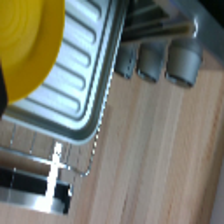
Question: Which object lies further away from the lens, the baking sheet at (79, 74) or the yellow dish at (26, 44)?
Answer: the baking sheet

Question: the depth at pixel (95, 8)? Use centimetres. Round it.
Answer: 26 centimetres

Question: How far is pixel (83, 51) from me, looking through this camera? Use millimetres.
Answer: 262 millimetres

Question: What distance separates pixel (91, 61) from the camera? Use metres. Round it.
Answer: 0.27 metres

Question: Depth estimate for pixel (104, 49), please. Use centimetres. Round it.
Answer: 27 centimetres

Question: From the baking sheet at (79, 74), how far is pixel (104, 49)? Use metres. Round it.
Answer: 0.04 metres

